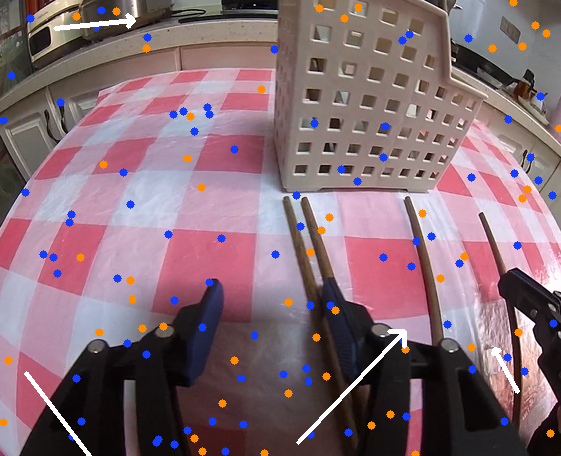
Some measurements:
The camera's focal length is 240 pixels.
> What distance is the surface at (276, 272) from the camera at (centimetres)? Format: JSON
{"result_cm": 14.0}
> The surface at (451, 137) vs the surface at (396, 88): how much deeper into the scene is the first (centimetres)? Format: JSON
{"result_cm": 3.0}
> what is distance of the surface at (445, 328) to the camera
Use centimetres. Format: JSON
{"result_cm": 12.0}
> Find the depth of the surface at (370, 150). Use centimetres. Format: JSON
{"result_cm": 15.0}
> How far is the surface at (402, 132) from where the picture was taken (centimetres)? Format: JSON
{"result_cm": 14.0}
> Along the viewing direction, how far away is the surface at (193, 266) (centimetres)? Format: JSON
{"result_cm": 13.7}
